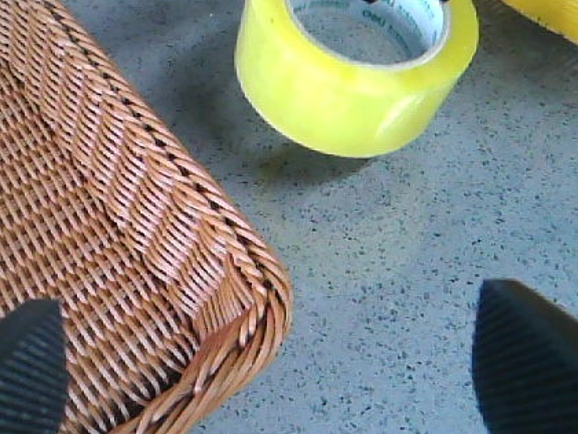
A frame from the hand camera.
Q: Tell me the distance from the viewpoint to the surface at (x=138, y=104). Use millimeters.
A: 319 mm.
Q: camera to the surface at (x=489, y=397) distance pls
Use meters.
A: 0.105 m.
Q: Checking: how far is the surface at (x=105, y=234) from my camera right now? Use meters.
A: 0.345 m.
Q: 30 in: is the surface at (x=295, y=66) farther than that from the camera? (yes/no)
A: No.
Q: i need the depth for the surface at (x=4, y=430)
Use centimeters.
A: 8.6 cm.
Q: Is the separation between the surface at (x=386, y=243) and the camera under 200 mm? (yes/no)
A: No.
